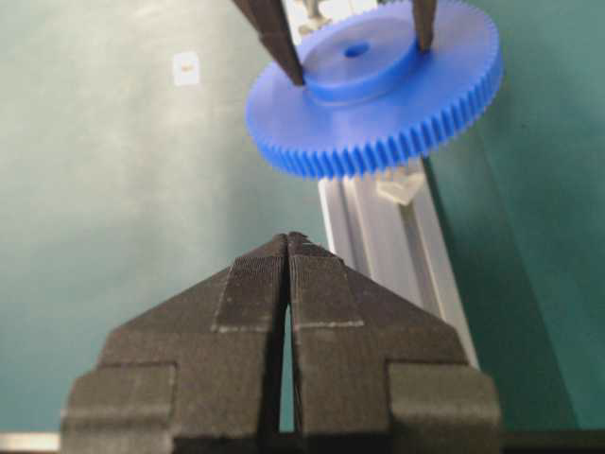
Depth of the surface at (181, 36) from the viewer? Looks like 17.9 inches.
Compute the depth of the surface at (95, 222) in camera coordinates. The depth is 15.1 inches.
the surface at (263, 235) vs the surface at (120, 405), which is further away I think the surface at (263, 235).
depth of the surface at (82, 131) 16.6 inches or so.
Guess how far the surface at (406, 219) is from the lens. 12.9 inches from the camera.
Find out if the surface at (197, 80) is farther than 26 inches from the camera Nope.
